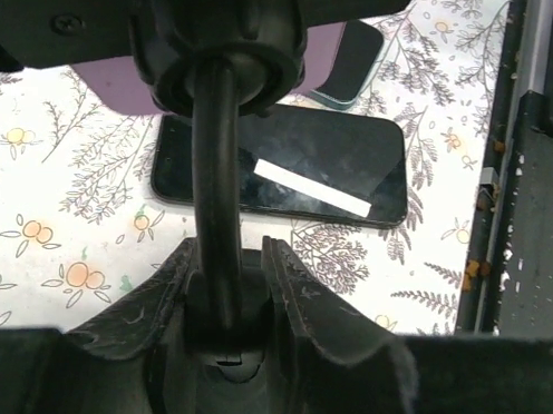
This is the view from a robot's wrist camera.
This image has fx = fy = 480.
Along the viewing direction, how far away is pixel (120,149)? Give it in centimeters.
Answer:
27.5 cm.
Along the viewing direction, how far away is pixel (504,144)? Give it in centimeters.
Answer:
32.1 cm.
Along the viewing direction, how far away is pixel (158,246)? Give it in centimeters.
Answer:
25.6 cm.
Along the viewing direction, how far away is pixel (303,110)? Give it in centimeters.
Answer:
29.7 cm.
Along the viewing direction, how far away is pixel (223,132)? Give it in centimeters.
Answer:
7.9 cm.
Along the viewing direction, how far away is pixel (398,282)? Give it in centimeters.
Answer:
26.9 cm.
